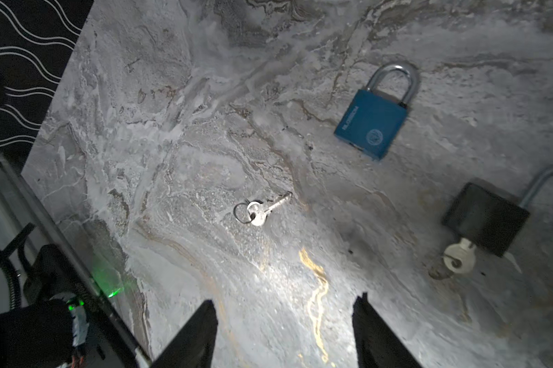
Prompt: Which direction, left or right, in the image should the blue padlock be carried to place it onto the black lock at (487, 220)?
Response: Right.

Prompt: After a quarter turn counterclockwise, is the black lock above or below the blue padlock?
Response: Above.

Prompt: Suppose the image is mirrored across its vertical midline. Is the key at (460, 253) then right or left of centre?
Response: Left.

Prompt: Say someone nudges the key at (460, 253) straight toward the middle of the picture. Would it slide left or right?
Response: Left.

